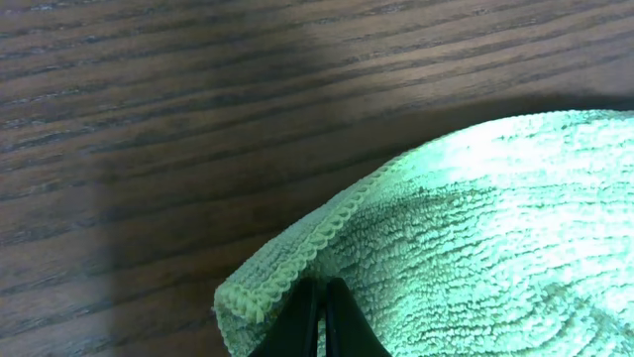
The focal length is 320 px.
The 3D distance between the surface at [119, 140] and the surface at [382, 256] comes to 0.08 m.
The real-world distance between the surface at [275, 52] and the surface at [300, 171] is approximately 0.04 m.
The z-distance from the camera to the surface at [283, 117] is 0.10 m.
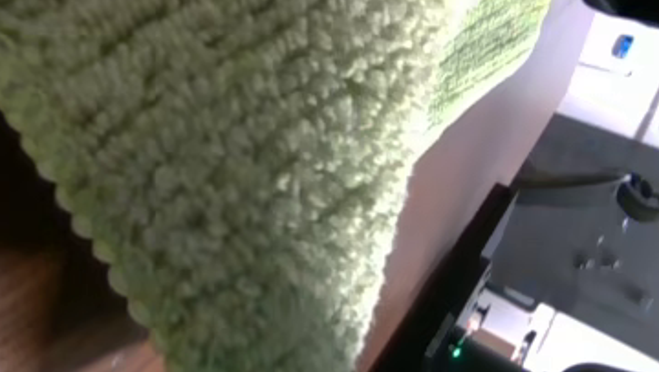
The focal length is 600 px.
The 3D distance between the surface at [442, 195] and the surface at [160, 136] comes to 0.32 m.
The real-world distance between the surface at [33, 68] and the surface at [550, 317] is approximately 4.22 m.
The z-distance from the camera to the surface at [110, 325] is 0.12 m.
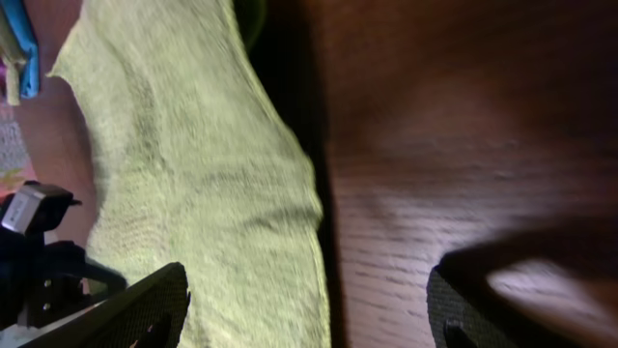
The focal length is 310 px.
The 3D distance between the surface at [359, 296] and the surface at [424, 226] comes to 0.04 m.
The real-world distance between the surface at [309, 88] and the surface at [260, 292] is approximately 0.10 m.
The z-distance from the camera to the surface at [424, 226] is 0.09 m.
